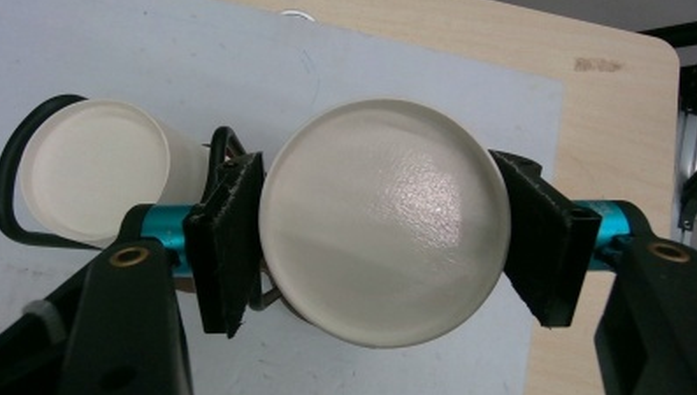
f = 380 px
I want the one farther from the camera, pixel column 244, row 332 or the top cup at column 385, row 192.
pixel column 244, row 332
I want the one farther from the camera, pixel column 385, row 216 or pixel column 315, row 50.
pixel column 315, row 50
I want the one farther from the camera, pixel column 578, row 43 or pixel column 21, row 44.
pixel column 578, row 43
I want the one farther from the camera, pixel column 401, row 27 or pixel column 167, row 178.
pixel column 401, row 27
